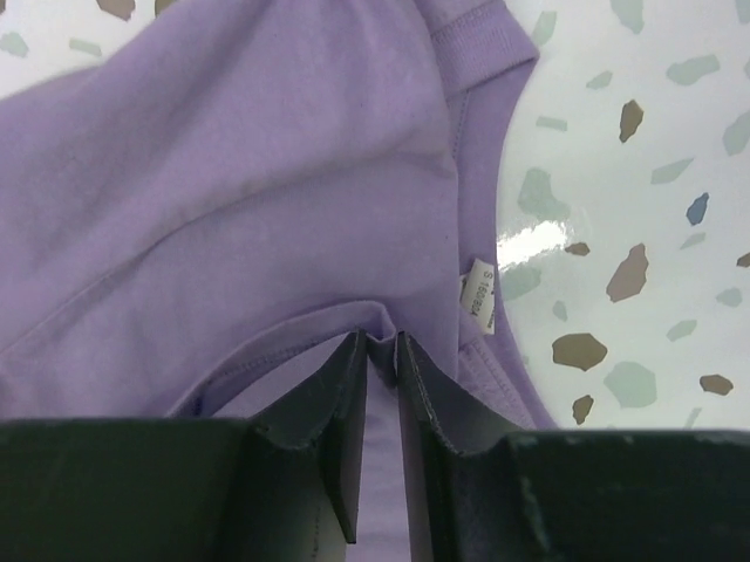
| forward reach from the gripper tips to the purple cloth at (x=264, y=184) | 0.037 meters. |
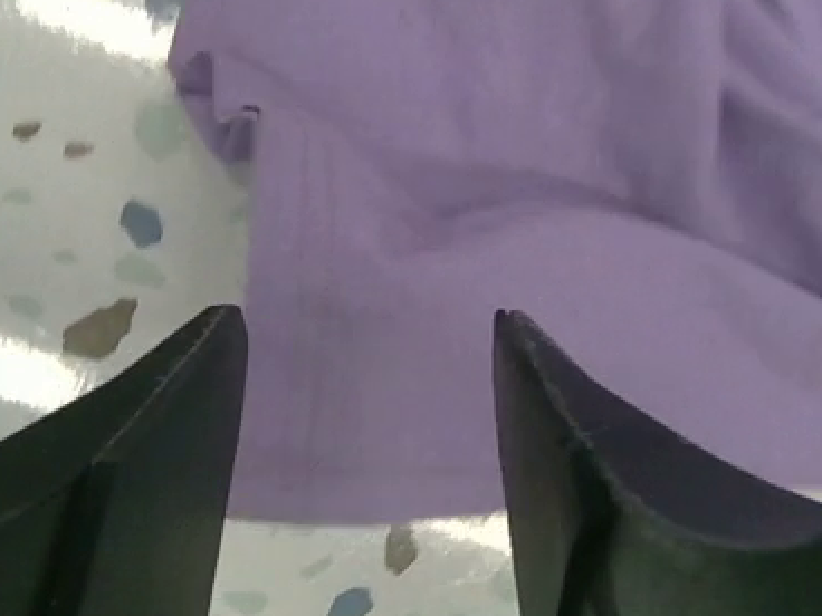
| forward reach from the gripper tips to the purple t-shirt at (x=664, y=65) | 0.161 meters. |
